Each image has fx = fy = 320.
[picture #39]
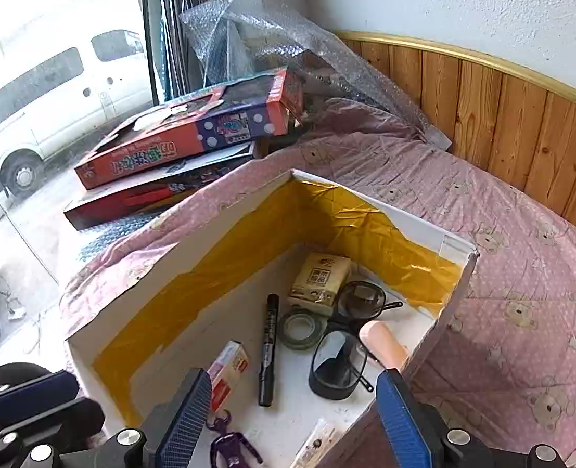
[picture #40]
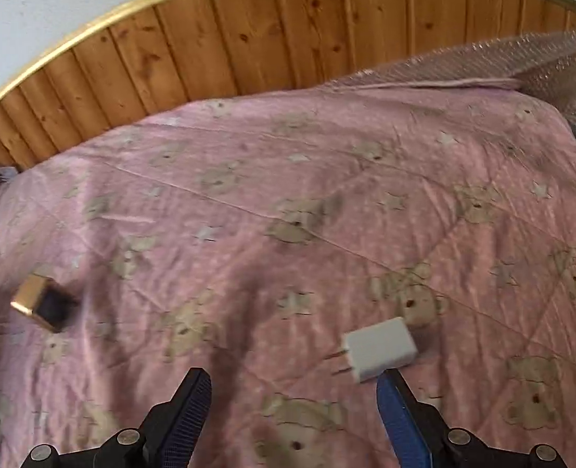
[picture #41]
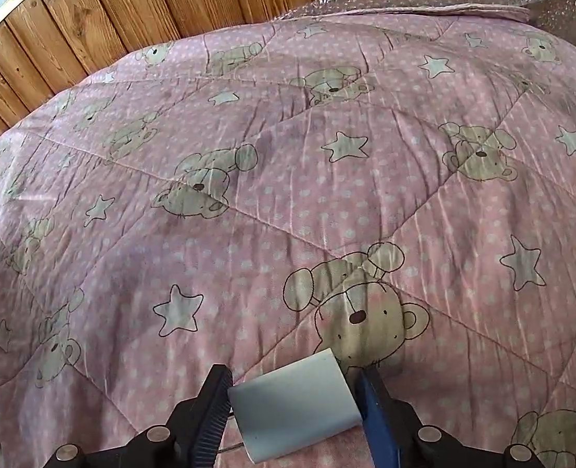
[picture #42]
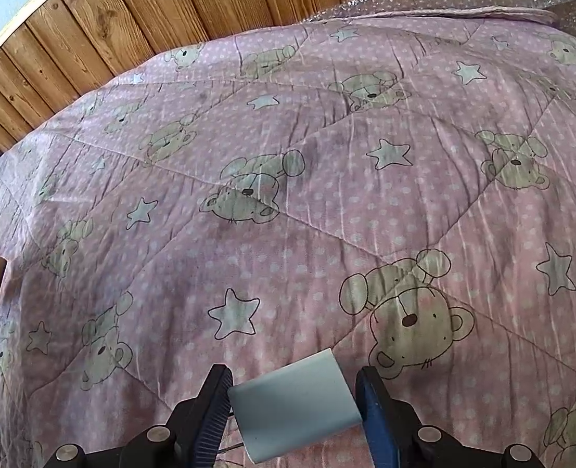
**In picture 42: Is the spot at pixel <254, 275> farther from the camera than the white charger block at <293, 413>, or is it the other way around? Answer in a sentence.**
Comparing the white charger block at <293, 413> and the spot at pixel <254, 275>, the more distant object is the spot at pixel <254, 275>.

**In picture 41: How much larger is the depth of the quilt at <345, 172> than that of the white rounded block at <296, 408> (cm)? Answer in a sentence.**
Relative to the camera, the quilt at <345, 172> is deeper than the white rounded block at <296, 408> by 7.9 cm.

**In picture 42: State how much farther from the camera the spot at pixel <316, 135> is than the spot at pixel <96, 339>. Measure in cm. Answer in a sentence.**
The spot at pixel <316, 135> is more remote from the camera than the spot at pixel <96, 339> by 4.2 cm.

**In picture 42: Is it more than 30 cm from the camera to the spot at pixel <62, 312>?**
no

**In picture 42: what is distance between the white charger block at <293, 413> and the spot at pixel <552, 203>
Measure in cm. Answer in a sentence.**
As the crow flies, the white charger block at <293, 413> to the spot at pixel <552, 203> is 18.5 cm.

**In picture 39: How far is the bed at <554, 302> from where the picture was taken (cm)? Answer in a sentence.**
The bed at <554, 302> appears at a camera distance of 30.7 cm.

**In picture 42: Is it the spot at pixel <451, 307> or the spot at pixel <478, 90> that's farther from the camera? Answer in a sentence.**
Between the spot at pixel <451, 307> and the spot at pixel <478, 90>, the more distant from the lens is the spot at pixel <478, 90>.

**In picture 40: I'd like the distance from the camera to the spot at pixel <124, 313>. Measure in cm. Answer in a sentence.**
The camera is separated from the spot at pixel <124, 313> by 26.3 cm.

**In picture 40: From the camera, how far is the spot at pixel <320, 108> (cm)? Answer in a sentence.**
The depth of the spot at pixel <320, 108> is 41.3 cm.

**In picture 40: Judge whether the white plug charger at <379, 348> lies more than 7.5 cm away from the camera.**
yes

